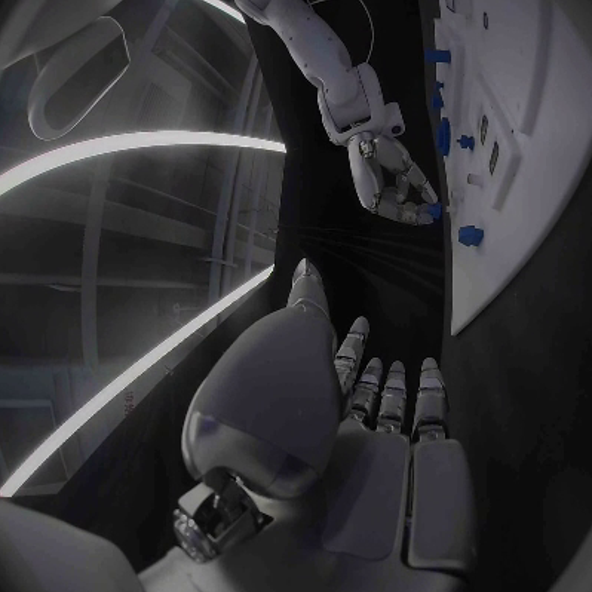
Input: How much greater is the camera distance to the spot at pixel (x=214, y=294) than to the spot at pixel (x=481, y=220)?
[a] 2053 millimetres
[b] 1447 millimetres
Output: [a]
Input: Given the spot at pixel (x=144, y=282) and the spot at pixel (x=478, y=346), return the one closer to the camera.
[a] the spot at pixel (x=478, y=346)
[b] the spot at pixel (x=144, y=282)
Output: [a]
Input: how far away is the spot at pixel (x=481, y=380) from the camera in this shot
[a] 61 millimetres
[b] 108 millimetres
Output: [b]
Input: Quick sanity check: the spot at pixel (x=471, y=236) more than 200 millimetres out from the camera?
[a] No
[b] Yes
Output: [a]
Input: Please report the distance between the lens and the spot at pixel (x=469, y=236).
[a] 69 millimetres
[b] 124 millimetres
Output: [b]
Input: How far is the spot at pixel (x=478, y=346) away from the spot at pixel (x=214, y=294)?
[a] 2308 millimetres
[b] 4066 millimetres
Output: [a]
